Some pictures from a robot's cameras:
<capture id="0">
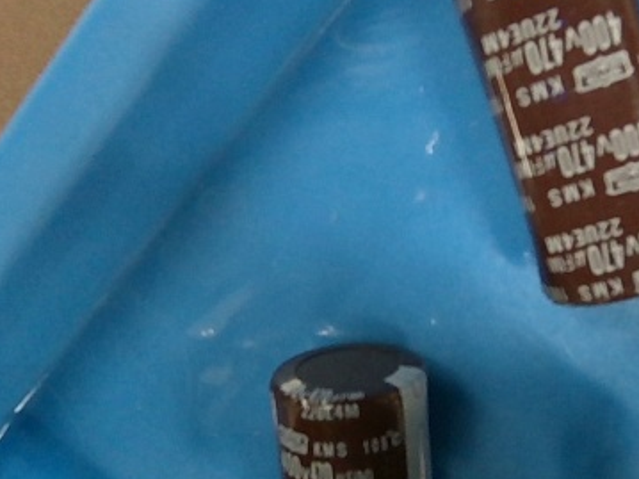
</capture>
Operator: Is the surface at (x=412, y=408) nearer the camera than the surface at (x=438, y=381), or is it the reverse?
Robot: The surface at (x=412, y=408).
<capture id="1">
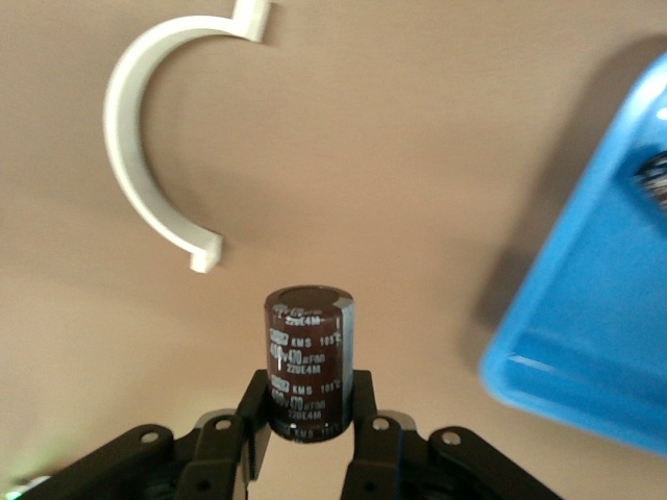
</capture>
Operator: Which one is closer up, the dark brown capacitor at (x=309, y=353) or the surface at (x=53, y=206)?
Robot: The dark brown capacitor at (x=309, y=353).
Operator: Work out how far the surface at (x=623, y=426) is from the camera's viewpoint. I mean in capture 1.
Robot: 30.3 cm.
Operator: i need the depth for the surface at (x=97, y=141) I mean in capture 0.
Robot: 11.6 cm.
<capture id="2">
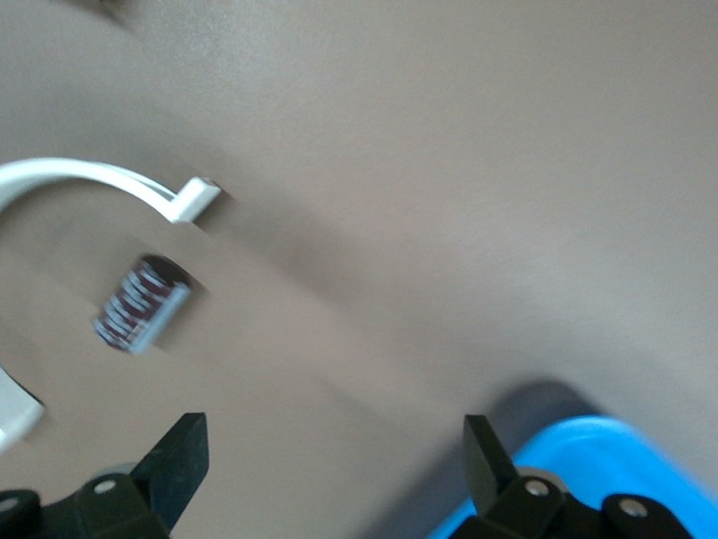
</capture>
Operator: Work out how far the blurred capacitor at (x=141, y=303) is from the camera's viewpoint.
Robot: 21.5 cm.
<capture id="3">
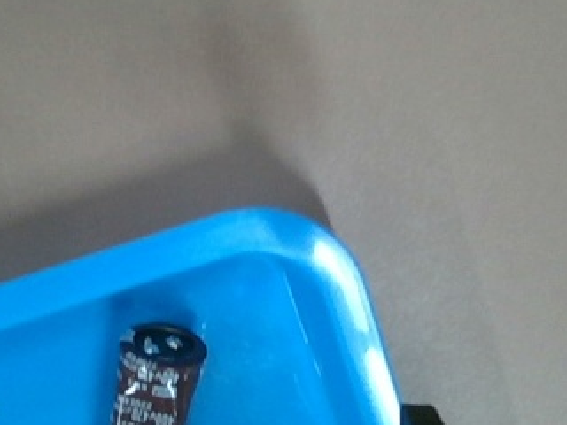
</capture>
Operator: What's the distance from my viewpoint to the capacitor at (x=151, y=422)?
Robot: 22.5 cm.
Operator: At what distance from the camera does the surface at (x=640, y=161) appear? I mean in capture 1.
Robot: 25.2 cm.
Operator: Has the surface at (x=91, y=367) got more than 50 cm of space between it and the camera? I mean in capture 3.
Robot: No.
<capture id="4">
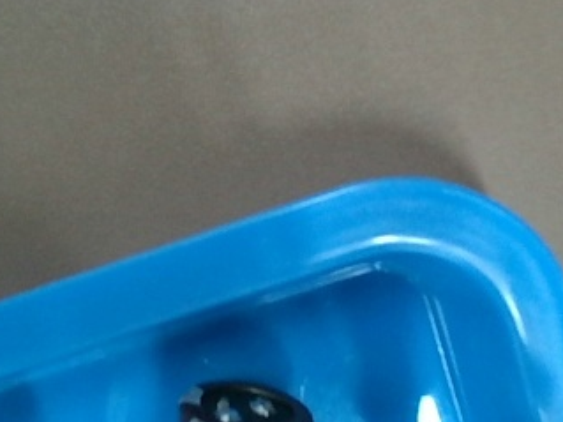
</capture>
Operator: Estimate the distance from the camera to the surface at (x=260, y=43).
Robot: 15.2 cm.
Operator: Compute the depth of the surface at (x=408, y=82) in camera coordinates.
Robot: 15.4 cm.
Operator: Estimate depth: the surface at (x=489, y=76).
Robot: 15.4 cm.
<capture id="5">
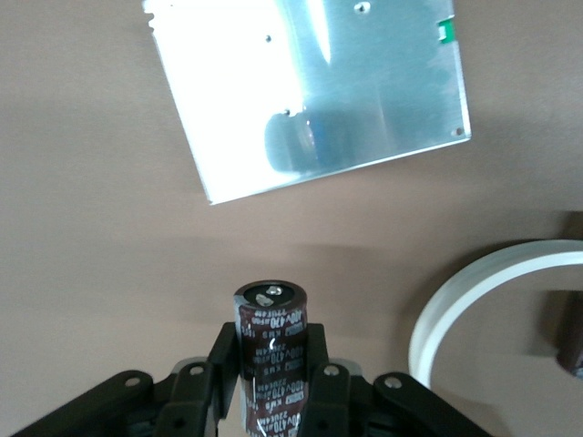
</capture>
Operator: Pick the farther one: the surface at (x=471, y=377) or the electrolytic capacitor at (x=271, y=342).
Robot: The surface at (x=471, y=377).
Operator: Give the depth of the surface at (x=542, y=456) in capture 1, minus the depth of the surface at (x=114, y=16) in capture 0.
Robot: 25.6 cm.
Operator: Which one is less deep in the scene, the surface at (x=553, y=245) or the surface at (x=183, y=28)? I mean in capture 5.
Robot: The surface at (x=183, y=28).
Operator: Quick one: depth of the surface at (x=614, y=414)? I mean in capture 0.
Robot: 13.5 cm.
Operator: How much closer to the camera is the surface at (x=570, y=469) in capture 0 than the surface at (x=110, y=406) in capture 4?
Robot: 2.1 cm.
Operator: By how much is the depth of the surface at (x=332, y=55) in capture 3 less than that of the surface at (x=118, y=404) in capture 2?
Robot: 3.4 cm.
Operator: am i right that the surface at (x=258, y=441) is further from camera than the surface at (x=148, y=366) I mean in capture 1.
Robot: No.
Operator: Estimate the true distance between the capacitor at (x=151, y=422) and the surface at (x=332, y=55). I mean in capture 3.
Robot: 13.4 cm.
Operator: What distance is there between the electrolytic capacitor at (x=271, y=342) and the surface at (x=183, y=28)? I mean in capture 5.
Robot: 14.2 cm.
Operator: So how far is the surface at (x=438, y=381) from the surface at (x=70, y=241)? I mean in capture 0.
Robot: 7.7 cm.
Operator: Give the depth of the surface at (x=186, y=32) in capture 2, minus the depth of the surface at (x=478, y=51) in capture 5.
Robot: 3.0 cm.
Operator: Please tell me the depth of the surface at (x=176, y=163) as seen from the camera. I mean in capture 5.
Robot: 21.7 cm.
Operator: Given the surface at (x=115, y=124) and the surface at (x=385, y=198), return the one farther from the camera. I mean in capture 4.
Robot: The surface at (x=115, y=124).
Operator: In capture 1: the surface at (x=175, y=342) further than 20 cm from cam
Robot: Yes.
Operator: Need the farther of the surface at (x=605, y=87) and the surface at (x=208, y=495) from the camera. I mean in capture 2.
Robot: The surface at (x=208, y=495).
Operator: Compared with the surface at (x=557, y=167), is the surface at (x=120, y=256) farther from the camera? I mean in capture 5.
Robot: Yes.
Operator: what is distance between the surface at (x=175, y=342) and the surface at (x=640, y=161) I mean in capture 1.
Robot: 40.0 cm.
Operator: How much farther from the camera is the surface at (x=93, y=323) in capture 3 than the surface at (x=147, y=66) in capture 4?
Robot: 9.0 cm.
